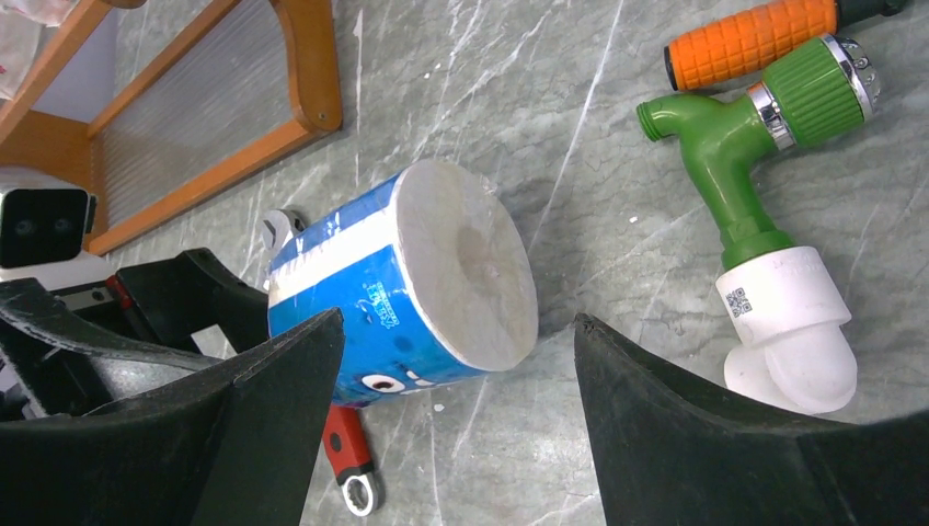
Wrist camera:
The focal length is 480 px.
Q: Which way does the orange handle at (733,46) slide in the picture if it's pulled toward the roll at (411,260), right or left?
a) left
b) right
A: a) left
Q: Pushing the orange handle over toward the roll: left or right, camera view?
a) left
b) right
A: a) left
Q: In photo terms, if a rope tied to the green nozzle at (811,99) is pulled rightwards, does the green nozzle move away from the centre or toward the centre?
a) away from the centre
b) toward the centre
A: a) away from the centre
